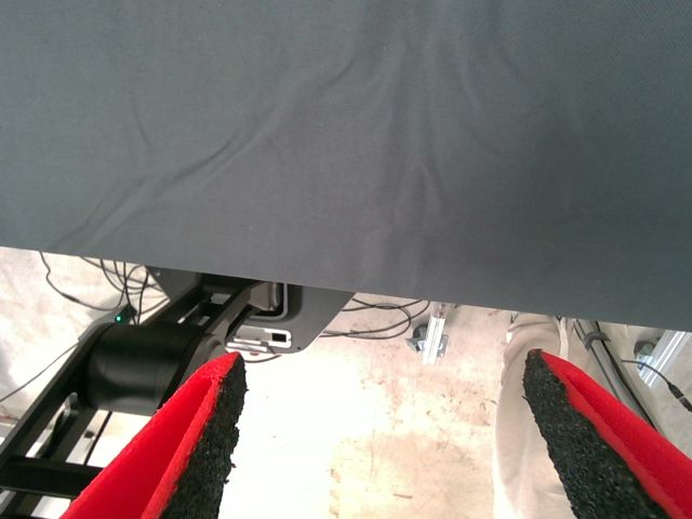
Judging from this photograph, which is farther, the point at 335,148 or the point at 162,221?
the point at 162,221

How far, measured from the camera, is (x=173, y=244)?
0.27 m

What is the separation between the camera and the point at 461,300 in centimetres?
26.1

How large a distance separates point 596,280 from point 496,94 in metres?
0.13

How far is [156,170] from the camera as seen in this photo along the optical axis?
0.785 ft

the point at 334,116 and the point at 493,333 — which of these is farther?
the point at 493,333

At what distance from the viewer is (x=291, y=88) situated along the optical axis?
208 mm

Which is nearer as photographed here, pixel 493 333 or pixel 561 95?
pixel 561 95

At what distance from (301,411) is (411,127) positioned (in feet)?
5.06

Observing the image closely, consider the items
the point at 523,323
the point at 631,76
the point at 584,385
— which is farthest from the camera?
the point at 523,323

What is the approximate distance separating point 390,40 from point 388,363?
1.31 metres

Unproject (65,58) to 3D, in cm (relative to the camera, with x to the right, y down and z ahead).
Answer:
(-14.5, -10.7, 21.1)

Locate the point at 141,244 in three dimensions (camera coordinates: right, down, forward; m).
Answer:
(-0.133, -0.015, 0.267)

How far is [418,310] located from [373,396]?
16.47 inches

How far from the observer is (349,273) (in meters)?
0.26

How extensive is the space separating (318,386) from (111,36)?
142.8 cm

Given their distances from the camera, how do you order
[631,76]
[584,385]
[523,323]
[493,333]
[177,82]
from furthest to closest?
[493,333] → [523,323] → [177,82] → [631,76] → [584,385]

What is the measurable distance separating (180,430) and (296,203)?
0.595 feet

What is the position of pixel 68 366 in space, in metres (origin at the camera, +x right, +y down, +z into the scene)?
(-0.344, 0.121, 0.508)

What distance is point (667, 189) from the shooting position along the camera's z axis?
0.21m

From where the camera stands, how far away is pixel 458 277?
25.3 cm

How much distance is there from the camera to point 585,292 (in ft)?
0.81

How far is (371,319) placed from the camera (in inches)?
52.54
